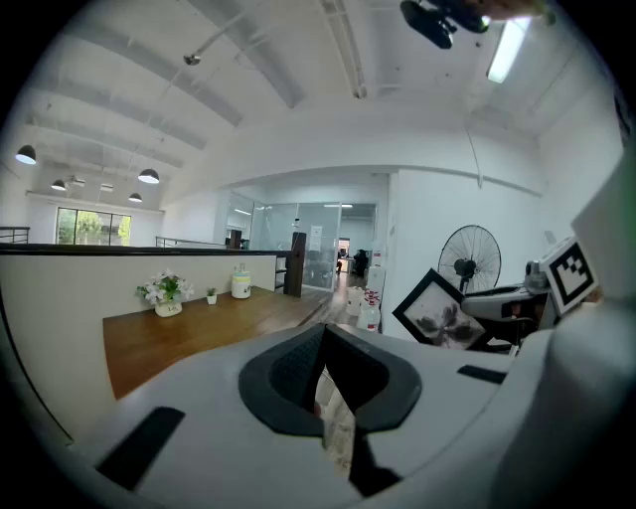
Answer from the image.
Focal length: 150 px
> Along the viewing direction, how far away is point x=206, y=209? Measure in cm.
290.3 centimetres
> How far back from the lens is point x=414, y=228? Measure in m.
1.436 metres
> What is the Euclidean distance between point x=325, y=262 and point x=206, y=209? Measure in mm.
3224 millimetres
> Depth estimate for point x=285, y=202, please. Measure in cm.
418.5 centimetres
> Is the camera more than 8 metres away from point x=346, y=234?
no
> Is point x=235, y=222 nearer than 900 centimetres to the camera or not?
yes
